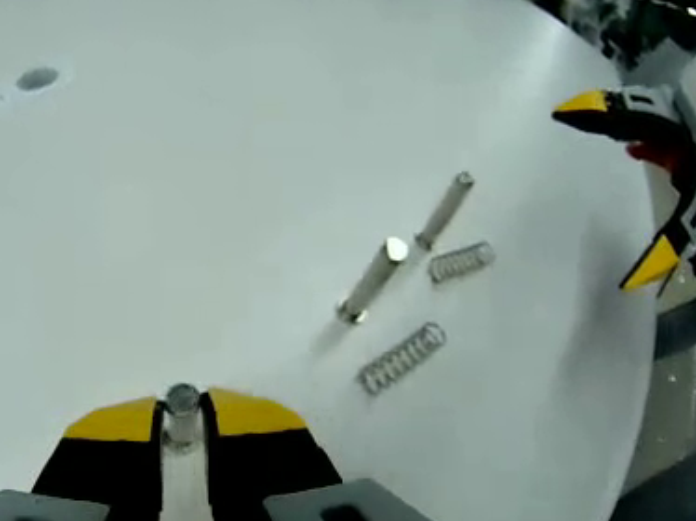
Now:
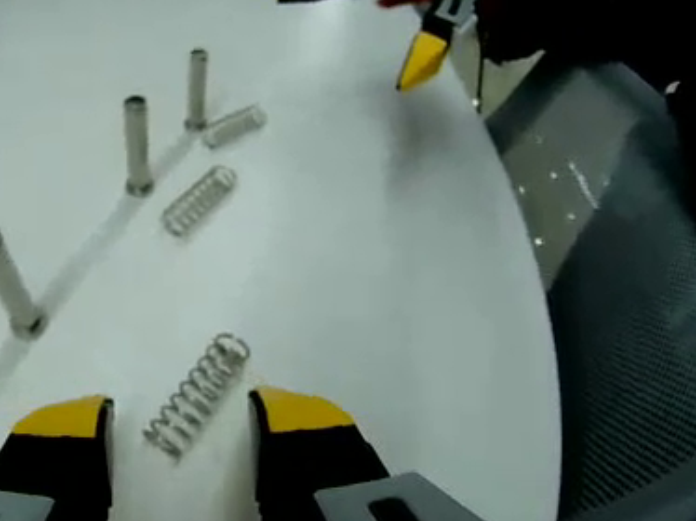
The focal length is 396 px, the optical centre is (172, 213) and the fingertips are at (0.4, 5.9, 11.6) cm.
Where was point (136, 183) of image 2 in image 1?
[351, 308]
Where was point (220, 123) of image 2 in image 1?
[450, 256]
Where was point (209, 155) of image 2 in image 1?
[429, 291]
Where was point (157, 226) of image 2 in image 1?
[353, 375]
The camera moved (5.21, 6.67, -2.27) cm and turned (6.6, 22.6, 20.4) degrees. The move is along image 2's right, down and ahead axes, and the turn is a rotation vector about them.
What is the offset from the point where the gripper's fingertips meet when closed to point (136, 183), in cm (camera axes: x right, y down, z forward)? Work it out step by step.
In image 1: (351, 308)
Lens distortion: noticeable, but triangulation still works here
With the camera's turn undone = (351, 308) rotated by (-6.6, -22.6, -20.4) degrees = (216, 307)
Disparity in y = 307 - 183 = 124 px
Pixels from centre = 307 - 213 = 94 px
Depth = (focal length × move down - pixels from centre × move ahead) / disparity = (396 × 6.67 - 94 × (-2.27)) / 124 = (2641.32 - (-213.38)) / 124 = 2854.7 / 124 = 23.0 cm
Right of the camera = (x - centre x) × depth / focal length = (136 - 172) × 23.0 / 396 = -2.1 cm
Down from the camera = (y - centre y) × depth / focal length = (183 - 213) × 23.0 / 396 = -1.7 cm
Offset = (right, down, depth) - fingertips = (-2.1, -1.7, 23.0) - (0.4, 5.9, 11.6) = (-2.5, -7.6, 11.4) cm
Would the fingertips close on that exact spot? no
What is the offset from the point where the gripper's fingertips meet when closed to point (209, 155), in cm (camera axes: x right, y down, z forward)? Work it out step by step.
In image 1: (429, 291)
Lens distortion: noticeable, but triangulation still works here
With the camera's turn undone = (429, 291) rotated by (-6.6, -22.6, -20.4) degrees = (266, 266)
Disparity in y = 266 - 155 = 111 px
Pixels from centre = 266 - 213 = 53 px
Depth = (focal length × move down - pixels from centre × move ahead) / disparity = (396 × 6.67 - 53 × (-2.27)) / 111 = (2641.32 - (-120.31)) / 111 = 2761.63 / 111 = 24.9 cm
Right of the camera = (x - centre x) × depth / focal length = (209 - 172) × 24.9 / 396 = 2.3 cm
Down from the camera = (y - centre y) × depth / focal length = (155 - 213) × 24.9 / 396 = -3.6 cm
Offset = (right, down, depth) - fingertips = (2.3, -3.6, 24.9) - (0.4, 5.9, 11.6) = (1.9, -9.5, 13.3) cm
Would the fingertips close on that exact spot? no
